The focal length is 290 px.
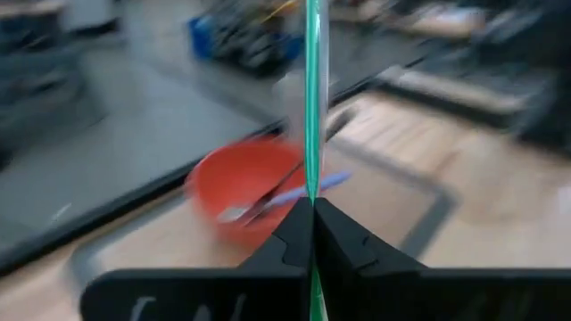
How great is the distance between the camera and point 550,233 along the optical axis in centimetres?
35.2

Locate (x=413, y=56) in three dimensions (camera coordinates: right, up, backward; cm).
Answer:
(137.0, 116.4, -313.3)

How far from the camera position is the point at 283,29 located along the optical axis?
3064 mm

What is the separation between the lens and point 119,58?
3.604 m

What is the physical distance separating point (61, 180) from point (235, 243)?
1.893m

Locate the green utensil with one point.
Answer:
[311,183]

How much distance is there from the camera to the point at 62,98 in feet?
7.487

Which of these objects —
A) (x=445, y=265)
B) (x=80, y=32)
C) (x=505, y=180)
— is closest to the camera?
(x=445, y=265)

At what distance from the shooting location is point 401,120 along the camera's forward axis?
1.902ft

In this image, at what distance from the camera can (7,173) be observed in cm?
176.7

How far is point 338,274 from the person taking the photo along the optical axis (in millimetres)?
72

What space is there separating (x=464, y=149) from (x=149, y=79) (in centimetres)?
321.3

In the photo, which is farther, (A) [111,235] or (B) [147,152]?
(B) [147,152]

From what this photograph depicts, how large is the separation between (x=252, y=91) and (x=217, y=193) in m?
2.589

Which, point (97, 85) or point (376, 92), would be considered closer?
point (376, 92)

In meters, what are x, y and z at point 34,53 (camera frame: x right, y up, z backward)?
(-1.847, 0.796, -2.083)

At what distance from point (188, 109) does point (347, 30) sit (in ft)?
8.497

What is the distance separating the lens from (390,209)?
15.10 inches
